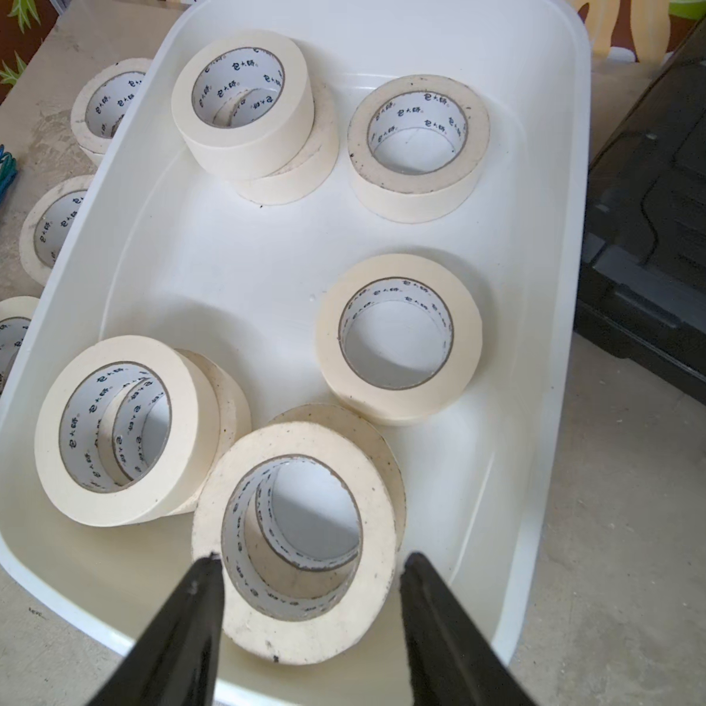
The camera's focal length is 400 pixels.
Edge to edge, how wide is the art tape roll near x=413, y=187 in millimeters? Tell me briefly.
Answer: Around 109 millimetres across.
